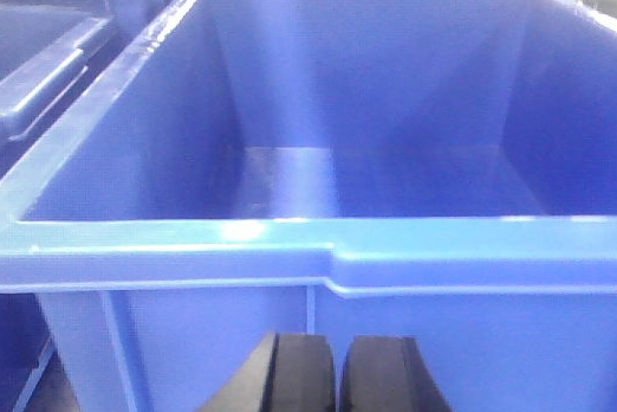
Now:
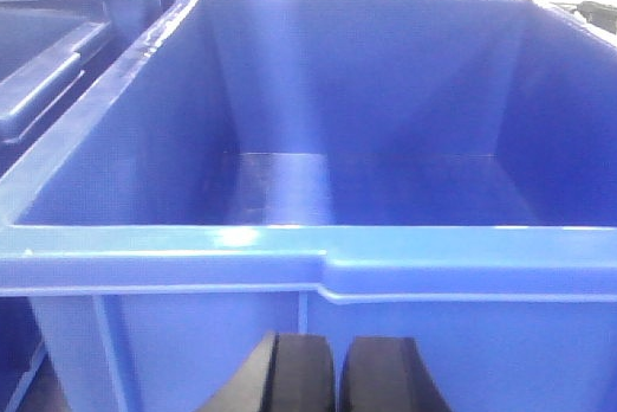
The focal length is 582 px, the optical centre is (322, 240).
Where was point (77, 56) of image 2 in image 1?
[80, 52]
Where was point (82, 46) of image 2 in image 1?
[84, 42]
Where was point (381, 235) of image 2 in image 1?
[388, 228]
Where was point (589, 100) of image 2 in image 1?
[596, 89]
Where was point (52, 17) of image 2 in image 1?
[55, 13]
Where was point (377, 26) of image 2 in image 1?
[381, 18]
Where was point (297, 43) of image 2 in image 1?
[300, 36]
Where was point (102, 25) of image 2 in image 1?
[104, 20]
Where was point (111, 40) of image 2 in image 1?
[114, 36]
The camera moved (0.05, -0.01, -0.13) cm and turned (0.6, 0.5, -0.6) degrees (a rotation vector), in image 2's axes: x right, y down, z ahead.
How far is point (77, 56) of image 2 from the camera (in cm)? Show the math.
In image 1: (80, 52)
Lens distortion: small
With the camera's turn undone = (80, 52) rotated by (-0.6, -0.5, 0.6) degrees = (77, 55)
Disparity in y = 55 - 56 = -1 px, too small to triangulate
Estimated depth ≈ 38.3 cm
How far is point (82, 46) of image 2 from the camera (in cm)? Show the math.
In image 1: (84, 42)
Lens distortion: small
With the camera's turn undone = (84, 42) rotated by (-0.6, -0.5, 0.6) degrees = (81, 46)
Disparity in x = 81 - 82 = -1 px, too small to triangulate
Estimated depth ≈ 40.5 cm
